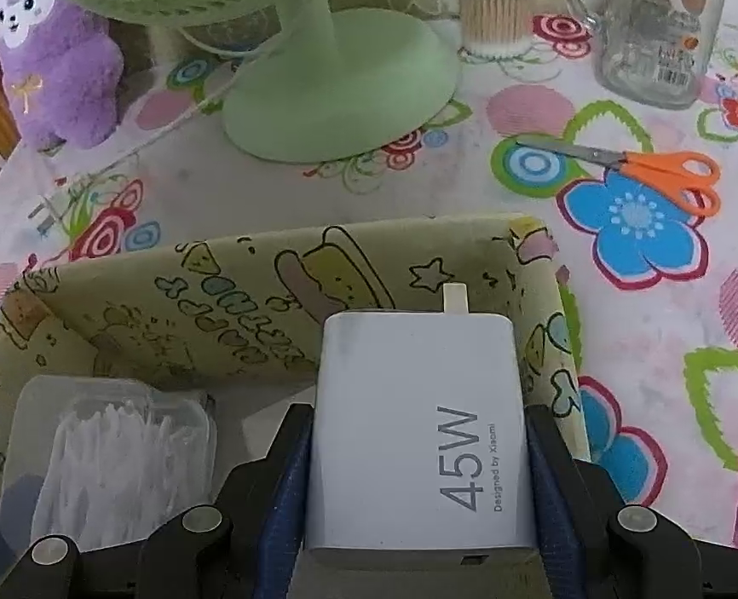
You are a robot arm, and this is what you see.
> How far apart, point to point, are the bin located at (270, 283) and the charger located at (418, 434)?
8.3 cm
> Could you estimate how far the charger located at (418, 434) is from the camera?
10.3 cm
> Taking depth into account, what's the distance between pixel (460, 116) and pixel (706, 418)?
23.0 cm
